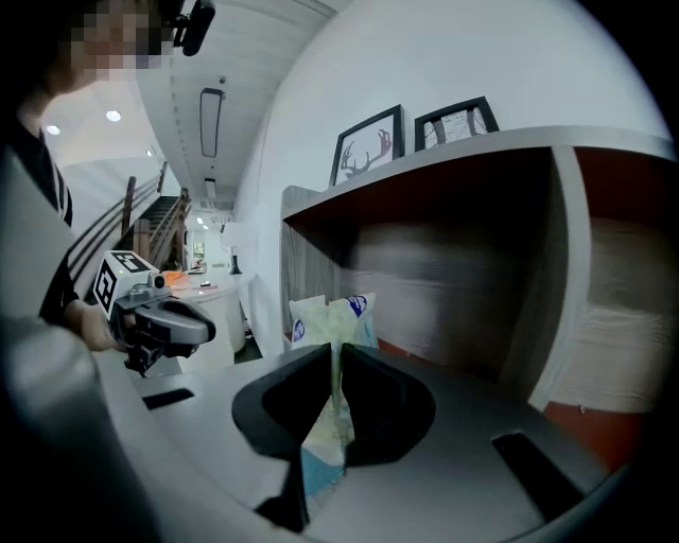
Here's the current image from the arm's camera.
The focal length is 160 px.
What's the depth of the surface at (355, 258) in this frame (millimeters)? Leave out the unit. 311
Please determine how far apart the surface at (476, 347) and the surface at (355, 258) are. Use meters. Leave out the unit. 0.241
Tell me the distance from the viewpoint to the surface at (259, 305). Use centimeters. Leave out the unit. 105.9
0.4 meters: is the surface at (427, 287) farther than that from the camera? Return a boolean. False
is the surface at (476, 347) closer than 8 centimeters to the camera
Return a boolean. False
